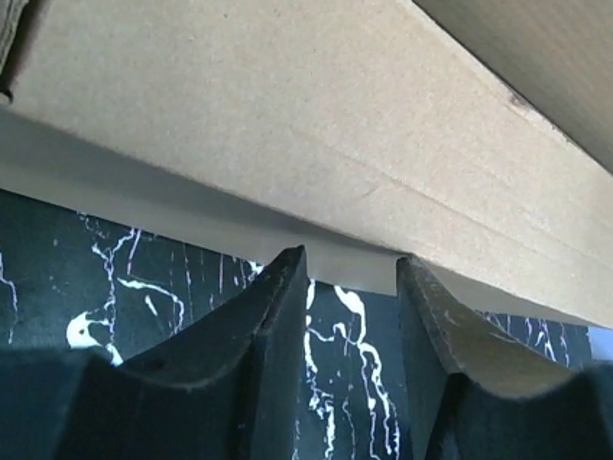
what is distance between the point at x=437, y=284 and the point at x=370, y=320
In mm, please. A rough figure will do. Just the number. -> 285
Estimate, in the real 3D scene, the distance from the point at x=94, y=366 to the point at x=401, y=196. In mm, please. A rough figure will do. Just the number. -> 110
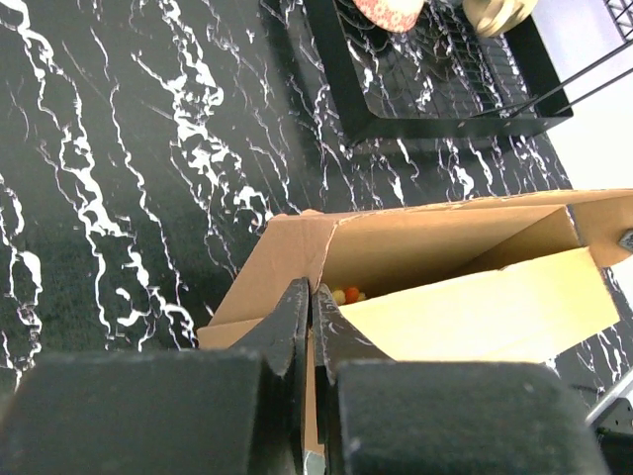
what is distance between the point at x=537, y=95 and the point at x=259, y=44
In mm, please. A rough figure will do. Just the number. -> 465
Estimate, in the real 3D scene, the distance from the point at x=144, y=203 to the point at x=324, y=137. In mm, please. A rough figure will do. Just the number. -> 211
